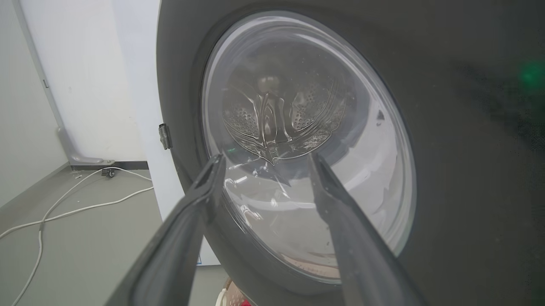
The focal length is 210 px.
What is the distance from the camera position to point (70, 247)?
0.681 metres

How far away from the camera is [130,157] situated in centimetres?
108.9

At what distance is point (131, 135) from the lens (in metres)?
1.027

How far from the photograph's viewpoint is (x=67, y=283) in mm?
569

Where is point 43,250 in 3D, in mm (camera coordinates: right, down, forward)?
(-778, 352, 663)

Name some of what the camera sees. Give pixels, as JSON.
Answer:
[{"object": "window", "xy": [298, 149]}]

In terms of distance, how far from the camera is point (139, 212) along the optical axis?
838mm

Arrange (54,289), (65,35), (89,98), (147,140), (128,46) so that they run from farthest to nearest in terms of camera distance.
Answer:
(89,98)
(65,35)
(54,289)
(147,140)
(128,46)

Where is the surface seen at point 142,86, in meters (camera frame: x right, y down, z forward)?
(-0.230, -0.110, 0.371)

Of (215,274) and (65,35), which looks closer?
(215,274)

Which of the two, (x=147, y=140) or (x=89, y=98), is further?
(x=89, y=98)

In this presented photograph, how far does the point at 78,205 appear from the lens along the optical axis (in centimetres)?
86.1

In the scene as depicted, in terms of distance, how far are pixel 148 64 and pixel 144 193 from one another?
786mm

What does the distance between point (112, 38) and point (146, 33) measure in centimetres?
68.6

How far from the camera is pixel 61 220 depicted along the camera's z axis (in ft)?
2.581

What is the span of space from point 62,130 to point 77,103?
172 millimetres

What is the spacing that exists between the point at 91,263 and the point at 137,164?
1.869 feet

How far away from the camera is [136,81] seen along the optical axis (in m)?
0.367
